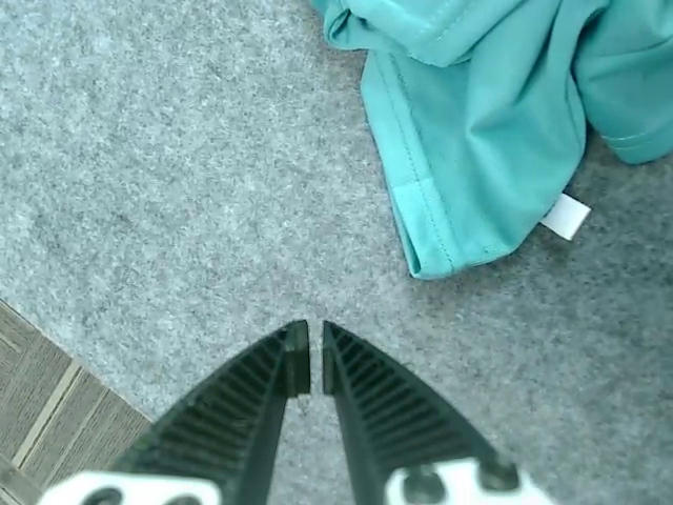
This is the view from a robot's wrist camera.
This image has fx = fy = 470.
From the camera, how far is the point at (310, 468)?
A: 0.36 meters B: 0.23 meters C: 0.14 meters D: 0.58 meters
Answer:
B
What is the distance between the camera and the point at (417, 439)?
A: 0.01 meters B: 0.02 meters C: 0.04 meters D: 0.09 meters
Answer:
D
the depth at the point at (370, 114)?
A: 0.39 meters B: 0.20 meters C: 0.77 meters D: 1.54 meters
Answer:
B
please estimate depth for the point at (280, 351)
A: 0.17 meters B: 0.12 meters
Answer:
B
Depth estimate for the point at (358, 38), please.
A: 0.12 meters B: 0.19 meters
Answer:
B
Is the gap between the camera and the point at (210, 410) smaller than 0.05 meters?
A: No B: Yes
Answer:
A
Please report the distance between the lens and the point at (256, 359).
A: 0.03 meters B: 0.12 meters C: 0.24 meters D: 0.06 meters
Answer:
B
